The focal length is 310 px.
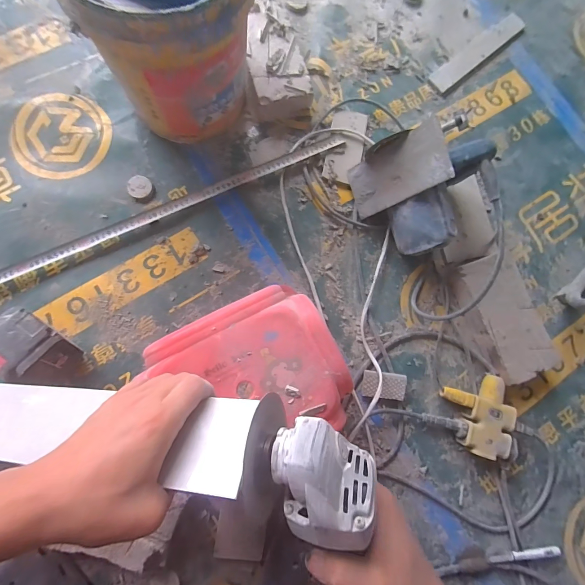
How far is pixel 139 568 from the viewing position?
1.383ft

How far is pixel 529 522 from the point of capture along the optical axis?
54.7cm

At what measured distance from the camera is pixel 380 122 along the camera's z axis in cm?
61.6

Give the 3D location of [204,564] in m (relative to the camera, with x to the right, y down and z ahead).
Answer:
(-0.132, 0.408, 0.468)

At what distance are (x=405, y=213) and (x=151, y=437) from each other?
478mm

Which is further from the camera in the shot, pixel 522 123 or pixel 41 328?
pixel 522 123

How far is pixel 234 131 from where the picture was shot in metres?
0.577

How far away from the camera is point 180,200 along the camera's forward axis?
0.545 meters

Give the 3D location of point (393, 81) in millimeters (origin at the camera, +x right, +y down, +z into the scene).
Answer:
(205, -430, 634)

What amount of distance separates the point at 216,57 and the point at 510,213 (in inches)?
23.25

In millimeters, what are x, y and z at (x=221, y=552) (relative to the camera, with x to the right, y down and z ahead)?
(-106, 389, 466)

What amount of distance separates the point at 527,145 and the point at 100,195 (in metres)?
0.824

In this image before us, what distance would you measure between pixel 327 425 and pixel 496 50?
2.759 feet

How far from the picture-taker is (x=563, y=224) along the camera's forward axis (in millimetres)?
622

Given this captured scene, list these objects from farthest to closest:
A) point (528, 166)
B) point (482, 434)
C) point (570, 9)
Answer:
1. point (570, 9)
2. point (528, 166)
3. point (482, 434)

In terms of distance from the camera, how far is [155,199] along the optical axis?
0.543 m

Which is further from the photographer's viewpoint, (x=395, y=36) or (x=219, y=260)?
(x=395, y=36)

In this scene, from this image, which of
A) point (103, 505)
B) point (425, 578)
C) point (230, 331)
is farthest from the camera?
point (230, 331)

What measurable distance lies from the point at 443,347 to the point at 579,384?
0.257m

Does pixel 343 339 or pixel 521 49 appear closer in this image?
pixel 343 339

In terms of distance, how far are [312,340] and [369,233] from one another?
0.287m

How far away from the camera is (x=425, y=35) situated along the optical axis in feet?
2.154

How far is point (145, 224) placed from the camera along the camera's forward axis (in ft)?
1.728
